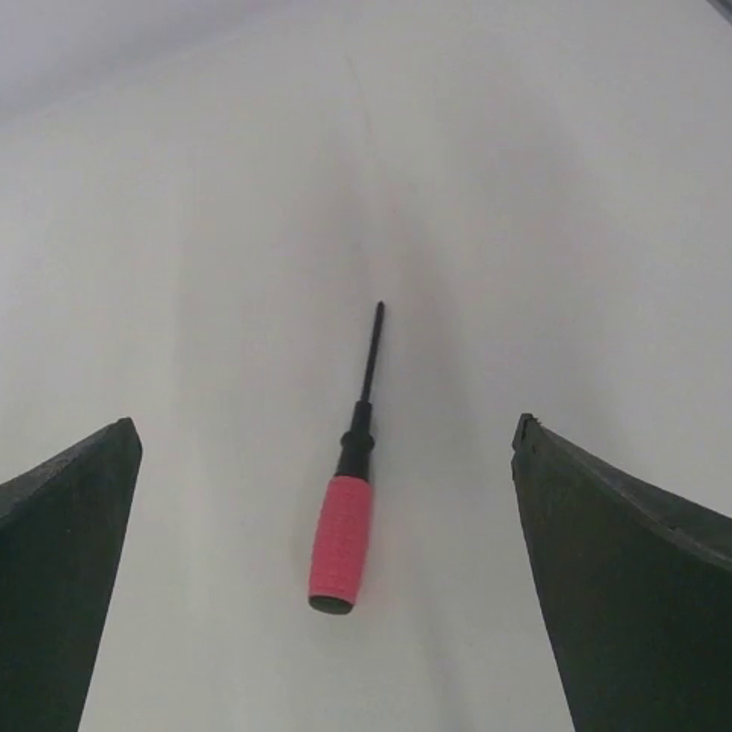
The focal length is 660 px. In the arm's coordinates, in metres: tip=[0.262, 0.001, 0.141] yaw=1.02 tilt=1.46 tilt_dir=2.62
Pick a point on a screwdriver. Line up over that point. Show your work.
Screwdriver: at (342, 537)
Going straight down, the gripper lands at: (430, 578)
Offset right in the image ~ -0.033 m
Offset up in the image ~ 0.017 m
Image right, in the arm's axes = (cos(yaw), sin(yaw)) = (cos(1.02), sin(1.02)) = (0.523, 0.852)
Image up, in the arm's axes = (-sin(yaw), cos(yaw)) = (-0.852, 0.523)
Move = offset right * image right + offset up * image up = -0.033 * (0.523, 0.852) + 0.017 * (-0.852, 0.523) = (-0.032, -0.019) m
Goal = tip + move = (0.262, 0.001) + (-0.032, -0.019) = (0.230, -0.018) m
Length of the move = sqrt((-0.032)**2 + (-0.019)**2) = 0.037 m
Lined up to begin with (within 0.02 m)? 0.037 >= 0.02, so no
